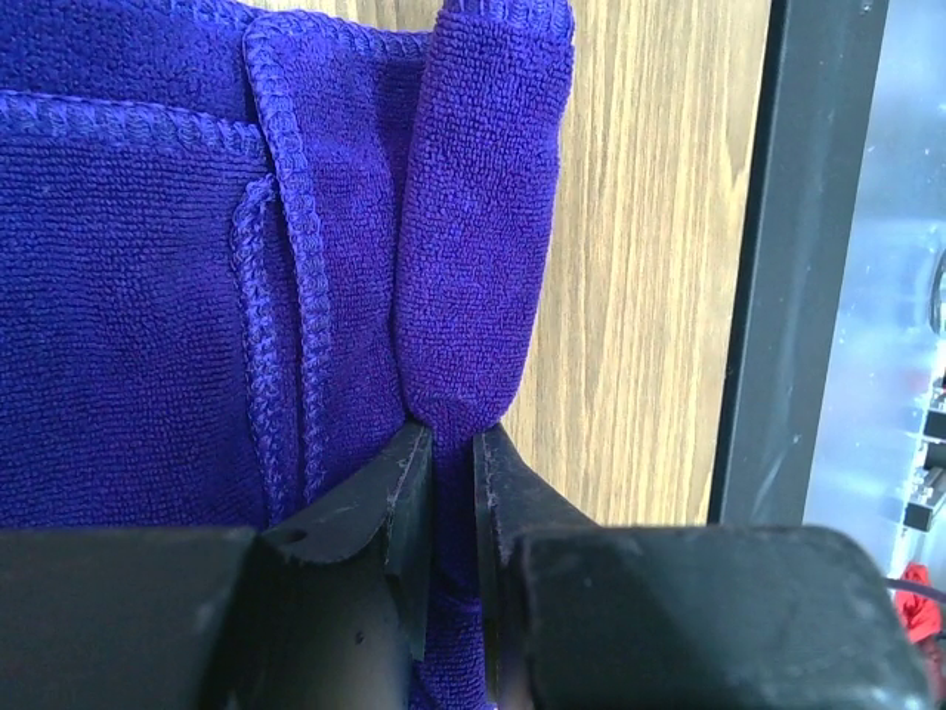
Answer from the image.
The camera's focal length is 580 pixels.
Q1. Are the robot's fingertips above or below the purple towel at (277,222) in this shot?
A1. Below

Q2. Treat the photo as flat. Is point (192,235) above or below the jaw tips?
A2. Above

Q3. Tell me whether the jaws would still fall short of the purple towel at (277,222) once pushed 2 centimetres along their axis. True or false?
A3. False

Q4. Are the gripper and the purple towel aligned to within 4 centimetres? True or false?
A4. False

